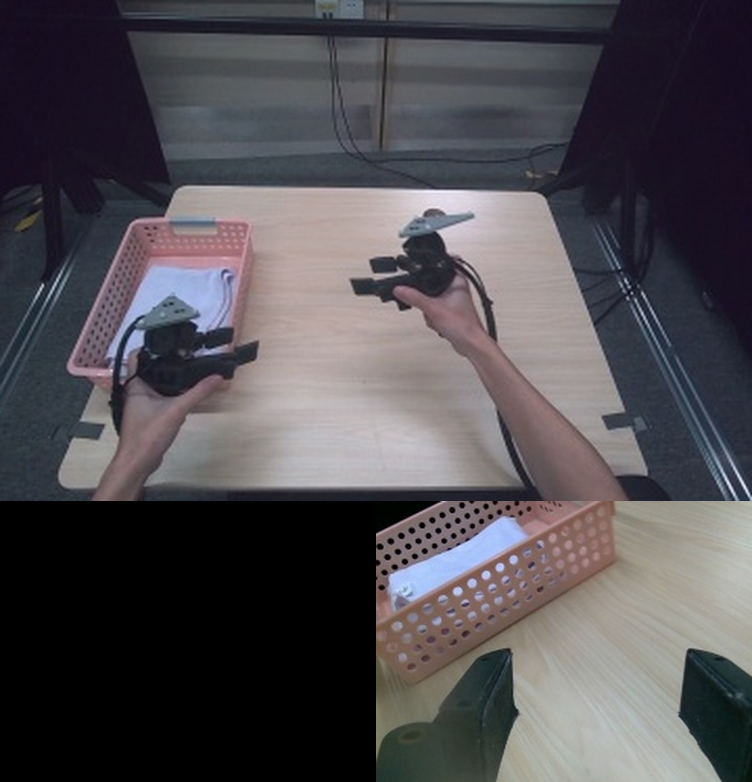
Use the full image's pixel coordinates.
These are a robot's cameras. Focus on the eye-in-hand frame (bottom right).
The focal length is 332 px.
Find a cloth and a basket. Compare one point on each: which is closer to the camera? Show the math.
Cloth: pixel (468, 554), depth ≈ 41.3 cm
Basket: pixel (498, 598), depth ≈ 33.7 cm
Comparison: 33.7 < 41.3
Closer to the camera: basket
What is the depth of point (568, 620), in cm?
34.2
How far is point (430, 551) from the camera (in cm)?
45.7
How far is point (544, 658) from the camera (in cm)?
31.4
